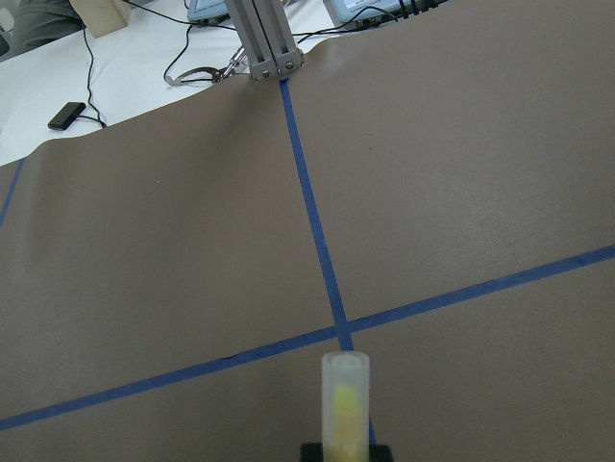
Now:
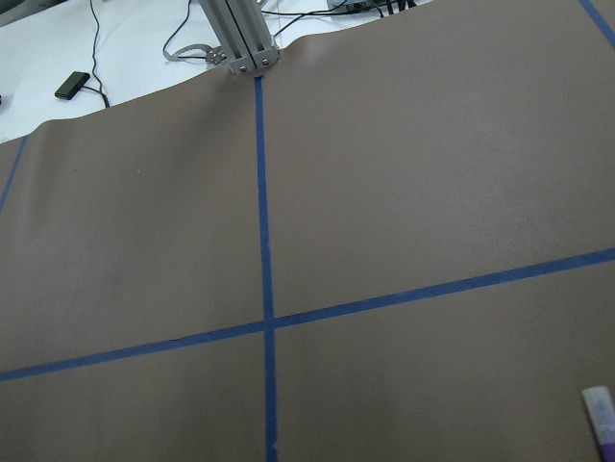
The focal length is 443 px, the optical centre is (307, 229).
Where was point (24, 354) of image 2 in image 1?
[35, 394]
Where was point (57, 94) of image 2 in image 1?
[50, 125]
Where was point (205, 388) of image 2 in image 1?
[273, 410]
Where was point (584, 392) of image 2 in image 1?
out of view
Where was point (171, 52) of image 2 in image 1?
[173, 77]
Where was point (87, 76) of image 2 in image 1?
[83, 106]
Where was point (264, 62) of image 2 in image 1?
[288, 65]
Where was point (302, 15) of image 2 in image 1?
[309, 35]
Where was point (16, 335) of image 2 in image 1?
[24, 372]
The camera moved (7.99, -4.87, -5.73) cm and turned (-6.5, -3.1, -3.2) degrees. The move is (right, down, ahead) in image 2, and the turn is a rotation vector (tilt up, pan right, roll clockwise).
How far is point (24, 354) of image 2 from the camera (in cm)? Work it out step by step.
Match in image 1: (35, 394)
Lens distortion: small
Without the rotation = (35, 394) rotated by (6.5, 3.1, 3.2) degrees = (68, 321)
Disparity in x = 68 - 24 = 44 px
Pixels from centre = 68 - 307 = -239 px
Depth = (focal length * move right - pixels from centre * move ahead) / disparity = (443 * 7.99 - (-239) * (-5.73)) / 44 = (3539.57 - 1369.47) / 44 = 2170.1 / 44 = 49.3 cm
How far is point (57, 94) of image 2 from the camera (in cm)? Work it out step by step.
Match in image 1: (50, 125)
Lens distortion: small
Without the rotation = (50, 125) rotated by (6.5, 3.1, 3.2) degrees = (80, 60)
Disparity in y = 60 - 94 = -34 px
Pixels from centre = 60 - 229 = -169 px
Depth = (focal length * move down - pixels from centre * move ahead) / disparity = (443 * (-4.87) - (-169) * (-5.73)) / (-34) = (-2157.41 - 968.37) / (-34) = -3125.78 / (-34) = 91.9 cm
